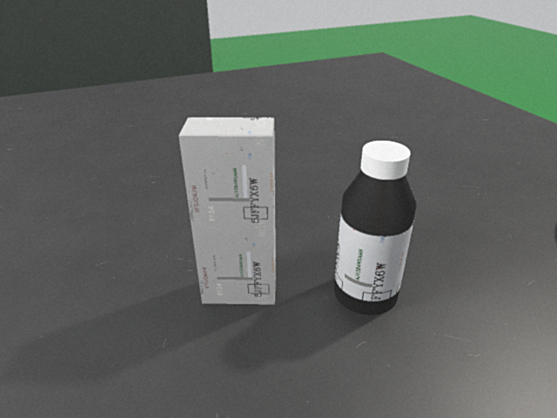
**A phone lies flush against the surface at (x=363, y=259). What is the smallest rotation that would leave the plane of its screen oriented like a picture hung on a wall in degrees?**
0

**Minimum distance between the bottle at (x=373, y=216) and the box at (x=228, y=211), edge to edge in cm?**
4.8

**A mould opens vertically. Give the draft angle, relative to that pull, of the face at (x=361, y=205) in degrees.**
27

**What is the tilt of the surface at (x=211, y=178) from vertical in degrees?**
0

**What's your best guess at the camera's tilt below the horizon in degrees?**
33

